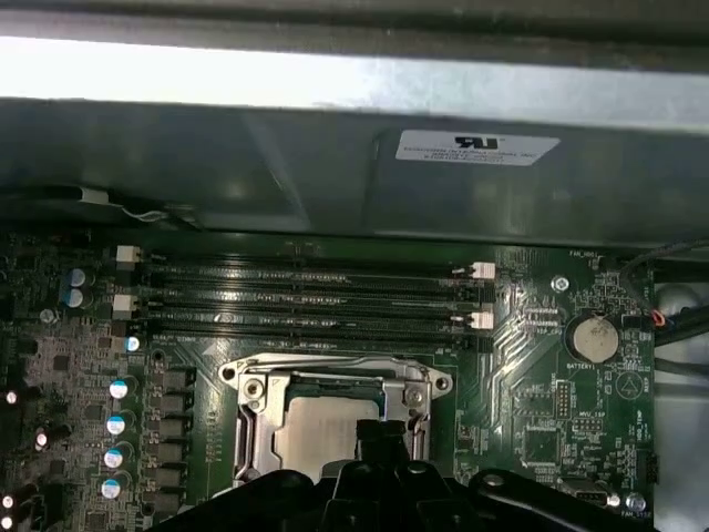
The distance between the lens and the surface at (366,469) is 0.114 metres.
The surface at (613,206) appears at a camera distance of 0.127 metres.
Relative to the camera, the surface at (183,451) sits at a depth of 0.186 metres.
